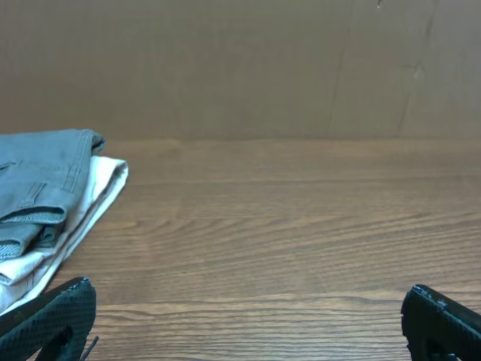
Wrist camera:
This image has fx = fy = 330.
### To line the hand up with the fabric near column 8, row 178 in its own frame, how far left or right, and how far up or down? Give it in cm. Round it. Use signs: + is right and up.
(-24, -7)

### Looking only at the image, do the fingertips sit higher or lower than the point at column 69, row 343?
higher

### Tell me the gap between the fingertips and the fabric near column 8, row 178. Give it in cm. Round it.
33

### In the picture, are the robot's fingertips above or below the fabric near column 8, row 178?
below

